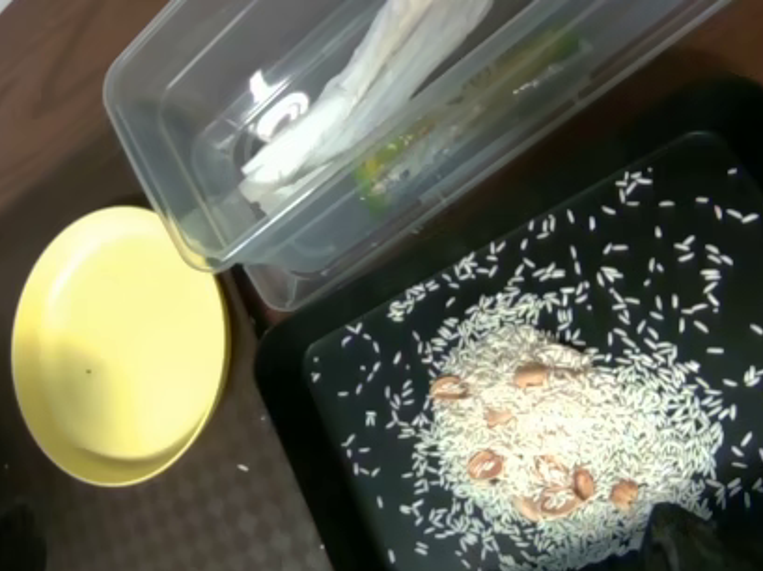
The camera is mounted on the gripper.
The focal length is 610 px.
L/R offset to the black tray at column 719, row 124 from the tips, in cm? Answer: Something like 17.5 cm right.
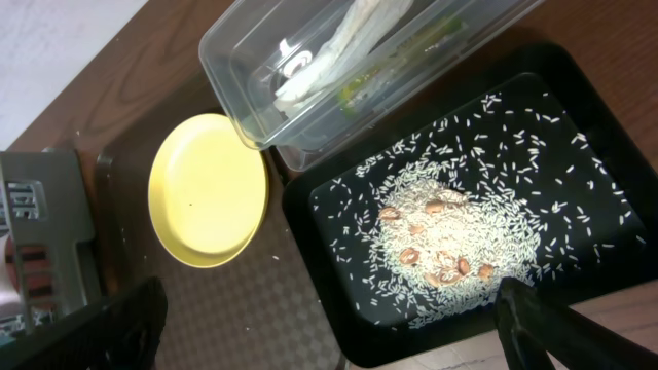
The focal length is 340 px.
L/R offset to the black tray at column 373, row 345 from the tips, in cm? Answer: Something like 4.5 cm right.
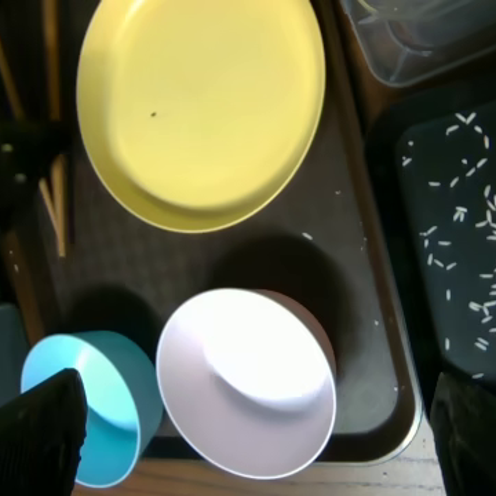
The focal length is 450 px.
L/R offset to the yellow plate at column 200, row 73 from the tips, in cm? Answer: Something like 3.7 cm left.
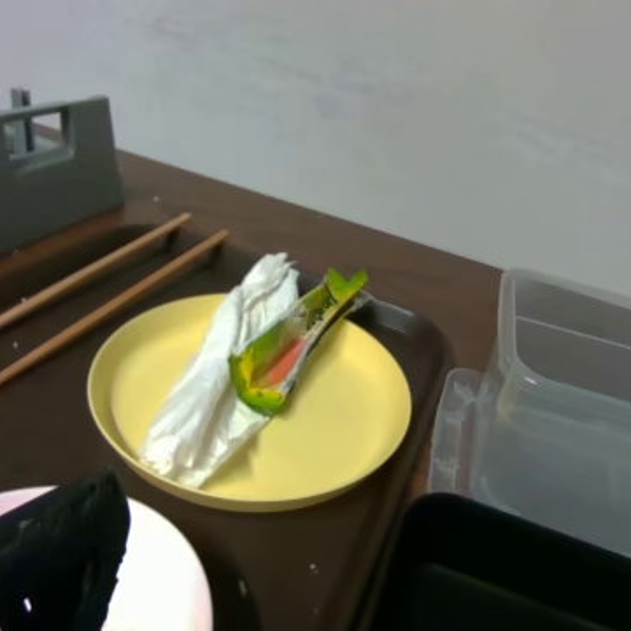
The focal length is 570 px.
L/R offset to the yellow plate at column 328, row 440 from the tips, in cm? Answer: Something like 4.3 cm left.
